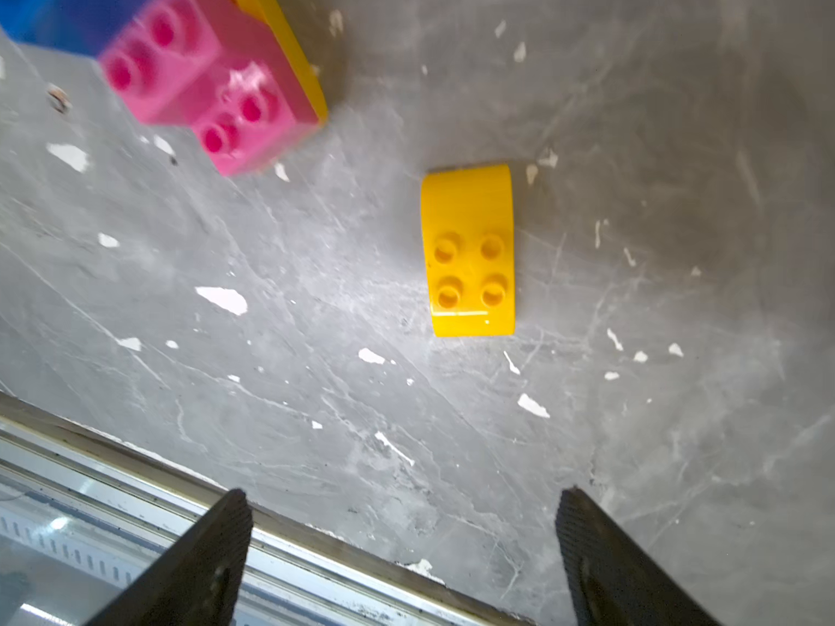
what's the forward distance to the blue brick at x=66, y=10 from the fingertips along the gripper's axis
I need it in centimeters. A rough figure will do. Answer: 3 cm
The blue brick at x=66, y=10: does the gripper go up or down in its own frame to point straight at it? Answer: up
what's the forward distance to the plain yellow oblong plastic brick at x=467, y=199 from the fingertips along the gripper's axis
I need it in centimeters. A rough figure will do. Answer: 7 cm
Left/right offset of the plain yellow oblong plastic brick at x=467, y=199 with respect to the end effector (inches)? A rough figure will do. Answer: 1 in to the right
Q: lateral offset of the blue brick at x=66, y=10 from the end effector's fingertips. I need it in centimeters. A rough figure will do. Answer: 7 cm to the left
